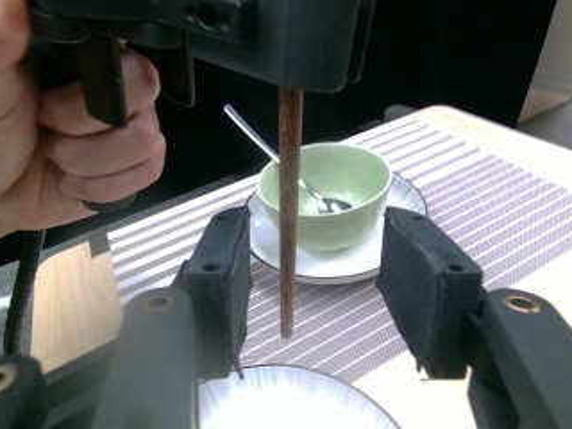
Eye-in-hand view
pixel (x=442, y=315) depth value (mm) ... 74
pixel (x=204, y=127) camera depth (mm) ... 1344
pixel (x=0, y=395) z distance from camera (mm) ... 53
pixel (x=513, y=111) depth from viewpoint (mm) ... 1307
